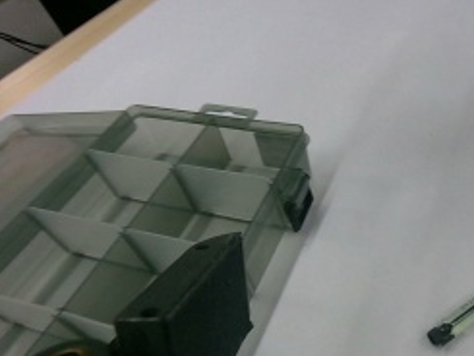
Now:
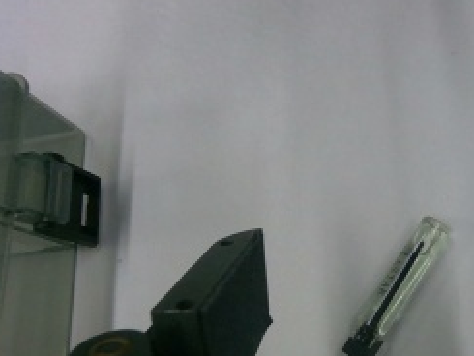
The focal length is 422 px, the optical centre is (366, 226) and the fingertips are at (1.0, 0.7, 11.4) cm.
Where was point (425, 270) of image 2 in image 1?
out of view
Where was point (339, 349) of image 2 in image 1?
[425, 333]
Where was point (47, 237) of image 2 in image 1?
[285, 214]
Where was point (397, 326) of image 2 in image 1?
[463, 335]
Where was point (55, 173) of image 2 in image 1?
[304, 184]
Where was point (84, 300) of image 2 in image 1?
[276, 262]
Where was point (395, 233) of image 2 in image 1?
out of view
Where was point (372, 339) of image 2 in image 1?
[449, 332]
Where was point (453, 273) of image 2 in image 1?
out of view
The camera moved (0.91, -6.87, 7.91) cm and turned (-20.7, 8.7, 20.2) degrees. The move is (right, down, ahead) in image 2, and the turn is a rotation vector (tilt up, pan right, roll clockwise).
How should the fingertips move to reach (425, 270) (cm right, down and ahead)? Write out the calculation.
Same point in image 1: out of view, so can't triangulate
Depth by eye ≈ 14.0 cm
Right of the camera = (x − centre x) × depth ÷ focal length = (425 − 366) × 14.0 ÷ 422 = 2.0 cm
Down from the camera = (y − centre y) × depth ÷ focal length = (270 − 226) × 14.0 ÷ 422 = 1.5 cm
From the fingertips = (right, down, depth) − fingertips = (2.0, 1.5, 14.0) − (1.0, 0.7, 11.4) = (1.0, 0.8, 2.6) cm
If I closed now, would that point be between the fingertips? no
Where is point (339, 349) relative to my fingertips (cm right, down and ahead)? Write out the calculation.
Same point in image 1: (425, 333)
Lens distortion: small
With the camera's turn undone = (425, 333) rotated by (20.7, -8.7, -20.2) degrees = (366, 166)
Shift in y = 166 − 349 = -183 px
Pixels from centre = 166 − 226 = -60 px
Depth = (focal length × move down − pixels from centre × move ahead) ÷ shift = (422 × (-6.87) − (-60) × 7.91) ÷ (-183) = (-2899.14 − (-474.6)) ÷ (-183) = -2424.54 ÷ (-183) = 13.2 cm
Right of the camera = (x − centre x) × depth ÷ focal length = (339 − 366) × 13.2 ÷ 422 = -0.8 cm
Down from the camera = (y − centre y) × depth ÷ focal length = (349 − 226) × 13.2 ÷ 422 = 3.8 cm
From the fingertips = (right, down, depth) − fingertips = (-0.8, 3.8, 13.2) − (1.0, 0.7, 11.4) = (-1.8, 3.1, 1.8) cm
If I closed now, would that point be between the fingertips? no
